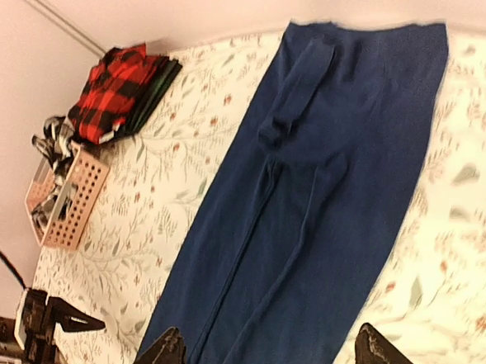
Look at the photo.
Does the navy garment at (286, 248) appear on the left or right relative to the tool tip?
Right.
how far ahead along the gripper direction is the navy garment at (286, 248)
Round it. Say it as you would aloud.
Six inches.
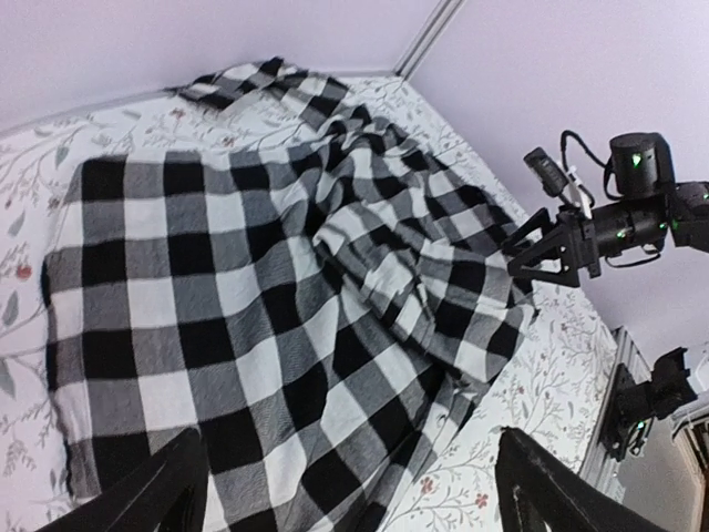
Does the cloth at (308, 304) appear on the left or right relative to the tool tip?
Left.
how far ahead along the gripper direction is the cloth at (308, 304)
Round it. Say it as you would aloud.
Nine inches.
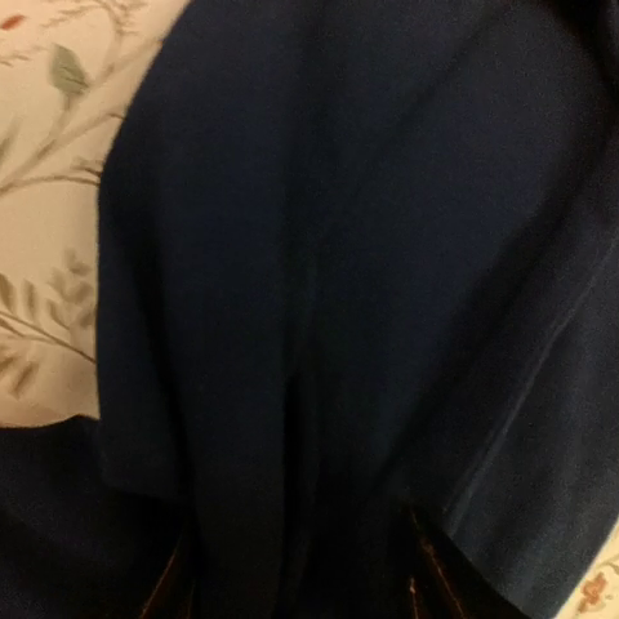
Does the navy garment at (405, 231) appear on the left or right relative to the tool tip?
Right.
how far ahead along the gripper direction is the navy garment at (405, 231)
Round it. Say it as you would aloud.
Two inches.
